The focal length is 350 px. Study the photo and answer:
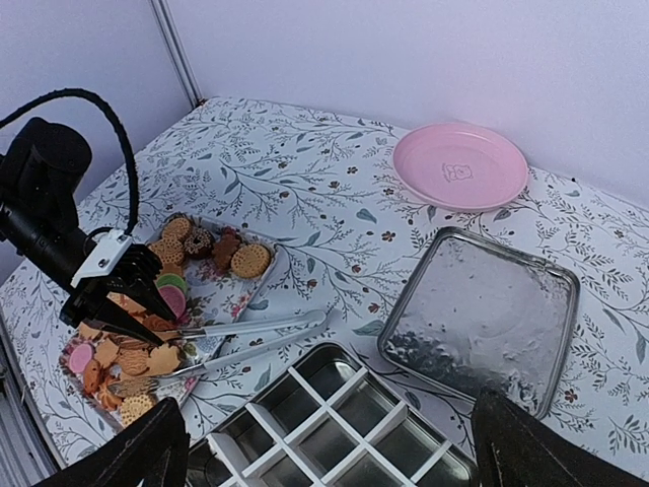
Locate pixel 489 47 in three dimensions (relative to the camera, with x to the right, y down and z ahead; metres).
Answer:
(0.227, -0.270, 0.392)

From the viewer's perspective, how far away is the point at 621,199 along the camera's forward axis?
0.389 meters

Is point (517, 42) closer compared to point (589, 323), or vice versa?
point (589, 323)

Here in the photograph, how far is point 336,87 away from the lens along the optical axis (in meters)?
0.602

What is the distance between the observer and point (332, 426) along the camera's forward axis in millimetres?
269

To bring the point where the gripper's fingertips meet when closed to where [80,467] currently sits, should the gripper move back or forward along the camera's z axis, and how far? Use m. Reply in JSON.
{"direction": "back", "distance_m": 0.042}

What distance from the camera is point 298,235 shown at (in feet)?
1.453

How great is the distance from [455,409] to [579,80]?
0.436 metres

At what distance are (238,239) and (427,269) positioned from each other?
0.240m

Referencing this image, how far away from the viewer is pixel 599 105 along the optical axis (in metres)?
0.344

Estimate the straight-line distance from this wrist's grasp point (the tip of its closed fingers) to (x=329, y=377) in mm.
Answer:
217

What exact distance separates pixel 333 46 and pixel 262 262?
395mm

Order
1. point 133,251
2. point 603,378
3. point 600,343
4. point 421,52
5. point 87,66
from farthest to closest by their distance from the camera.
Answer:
point 87,66 > point 421,52 > point 600,343 > point 603,378 > point 133,251

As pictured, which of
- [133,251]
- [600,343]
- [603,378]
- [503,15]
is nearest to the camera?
[133,251]

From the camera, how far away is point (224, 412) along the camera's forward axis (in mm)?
306

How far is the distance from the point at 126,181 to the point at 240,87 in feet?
1.104

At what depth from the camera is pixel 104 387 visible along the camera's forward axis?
0.322 m

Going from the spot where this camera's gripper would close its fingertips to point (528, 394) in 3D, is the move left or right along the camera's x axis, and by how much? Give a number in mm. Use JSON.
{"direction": "right", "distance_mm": 189}

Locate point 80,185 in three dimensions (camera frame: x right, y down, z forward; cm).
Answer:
(-57.3, -13.1, 66.1)

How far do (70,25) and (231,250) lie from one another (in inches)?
24.65

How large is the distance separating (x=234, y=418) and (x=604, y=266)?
444mm

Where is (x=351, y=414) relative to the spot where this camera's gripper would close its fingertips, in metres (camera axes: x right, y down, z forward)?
(0.021, 0.101, 0.188)

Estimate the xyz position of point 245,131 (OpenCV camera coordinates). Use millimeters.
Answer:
(-158, -217, 648)

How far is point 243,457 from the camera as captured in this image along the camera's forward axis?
25.6 centimetres

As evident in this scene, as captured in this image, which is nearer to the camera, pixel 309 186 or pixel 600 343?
pixel 600 343

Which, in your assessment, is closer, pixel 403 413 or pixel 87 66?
pixel 403 413

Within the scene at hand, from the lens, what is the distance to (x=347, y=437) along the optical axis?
26.1 centimetres
